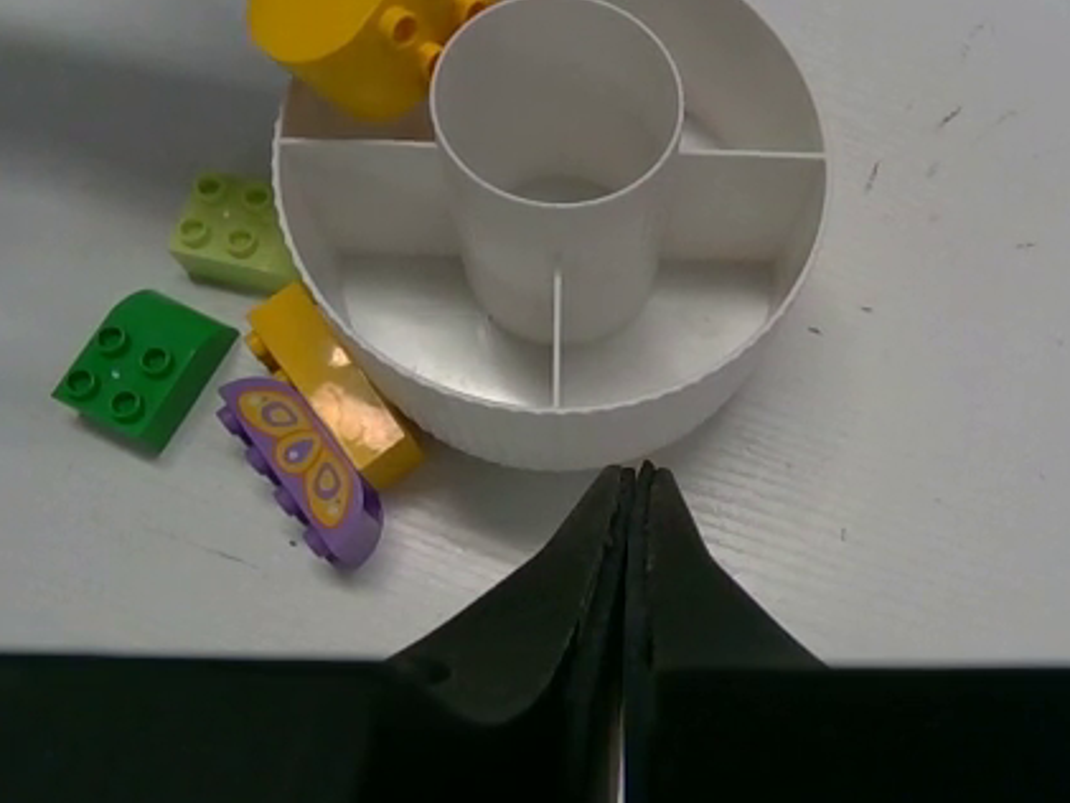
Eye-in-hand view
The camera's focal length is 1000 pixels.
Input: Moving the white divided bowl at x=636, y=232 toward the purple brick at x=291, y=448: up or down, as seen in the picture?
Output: Down
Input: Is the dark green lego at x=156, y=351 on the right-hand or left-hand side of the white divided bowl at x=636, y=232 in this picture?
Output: Left
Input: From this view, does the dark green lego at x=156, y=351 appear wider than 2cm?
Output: Yes
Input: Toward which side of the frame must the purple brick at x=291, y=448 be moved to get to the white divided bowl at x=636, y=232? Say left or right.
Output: Right
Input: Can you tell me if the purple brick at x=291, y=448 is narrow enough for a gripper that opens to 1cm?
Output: No
